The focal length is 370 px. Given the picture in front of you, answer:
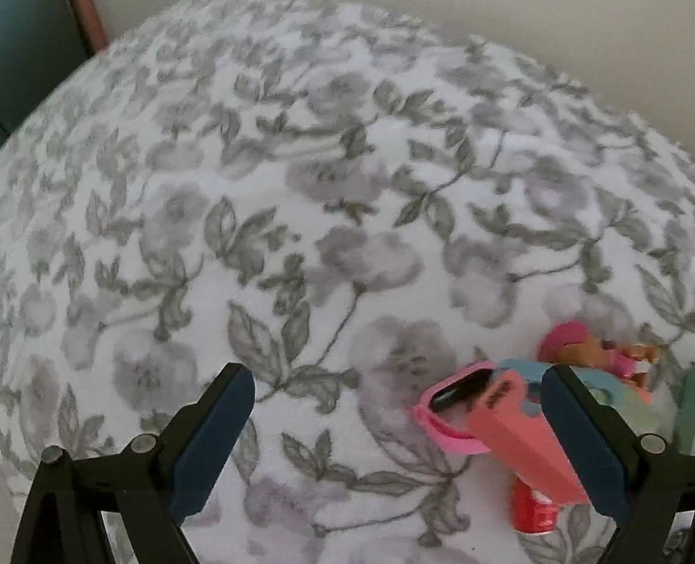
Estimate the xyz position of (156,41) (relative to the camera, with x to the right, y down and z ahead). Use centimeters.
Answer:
(-31.2, -36.1, 42.1)

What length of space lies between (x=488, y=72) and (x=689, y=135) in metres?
0.278

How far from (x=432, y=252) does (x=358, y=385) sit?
98mm

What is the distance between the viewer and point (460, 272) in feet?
0.751

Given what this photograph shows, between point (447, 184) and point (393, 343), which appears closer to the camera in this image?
point (393, 343)

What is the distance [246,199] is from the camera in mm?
263

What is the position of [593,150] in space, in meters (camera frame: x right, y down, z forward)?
(0.224, -0.121, 0.266)

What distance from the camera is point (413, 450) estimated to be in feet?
0.614

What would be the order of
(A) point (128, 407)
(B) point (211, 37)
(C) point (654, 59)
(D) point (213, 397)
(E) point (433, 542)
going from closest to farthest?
(D) point (213, 397) → (E) point (433, 542) → (A) point (128, 407) → (C) point (654, 59) → (B) point (211, 37)

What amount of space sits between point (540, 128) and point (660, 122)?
20.7 cm

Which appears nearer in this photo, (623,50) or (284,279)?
(284,279)

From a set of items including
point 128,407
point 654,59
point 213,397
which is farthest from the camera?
point 654,59

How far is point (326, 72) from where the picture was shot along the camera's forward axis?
0.330 m

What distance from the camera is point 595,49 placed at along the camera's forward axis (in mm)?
289

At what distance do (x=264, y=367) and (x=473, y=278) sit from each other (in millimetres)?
143

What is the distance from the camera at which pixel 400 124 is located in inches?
11.34

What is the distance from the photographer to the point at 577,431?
0.077m

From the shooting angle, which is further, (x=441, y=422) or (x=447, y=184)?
(x=447, y=184)

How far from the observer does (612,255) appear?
0.222 m

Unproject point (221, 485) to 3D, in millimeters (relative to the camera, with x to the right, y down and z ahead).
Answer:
(-78, 120, 185)

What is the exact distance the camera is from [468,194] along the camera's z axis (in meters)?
0.252

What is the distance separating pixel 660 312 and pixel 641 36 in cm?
31.7

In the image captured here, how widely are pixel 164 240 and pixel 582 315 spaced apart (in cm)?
30.7
